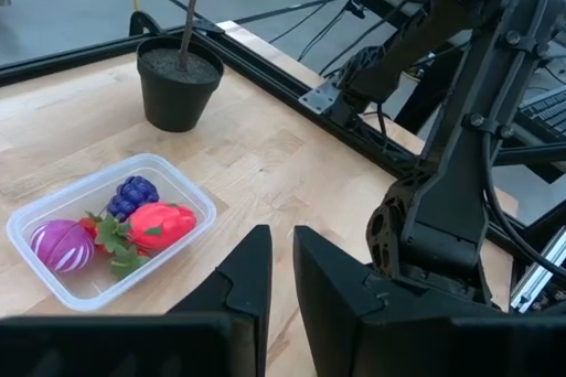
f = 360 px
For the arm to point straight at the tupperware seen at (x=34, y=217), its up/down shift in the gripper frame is 0.09 m down.
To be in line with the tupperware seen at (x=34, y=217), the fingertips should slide 0.21 m to the left.
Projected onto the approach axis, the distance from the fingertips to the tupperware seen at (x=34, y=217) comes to 0.20 m.
